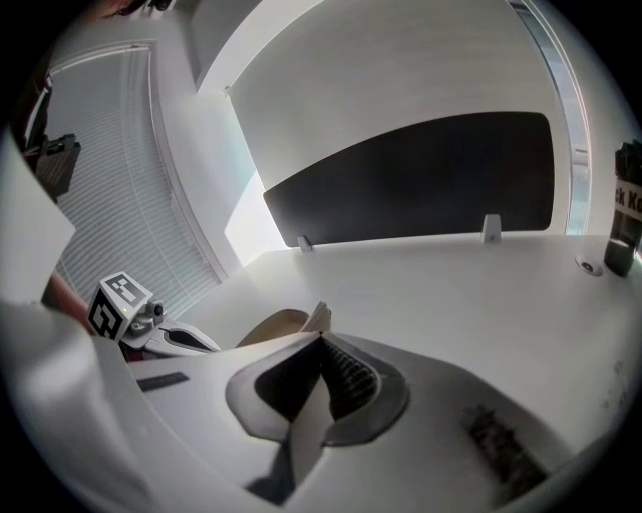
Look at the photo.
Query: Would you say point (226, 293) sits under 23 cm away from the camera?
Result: No.
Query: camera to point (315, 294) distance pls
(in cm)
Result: 32 cm.
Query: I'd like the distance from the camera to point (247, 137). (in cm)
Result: 63 cm.
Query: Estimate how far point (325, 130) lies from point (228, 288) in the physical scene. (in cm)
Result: 71 cm.
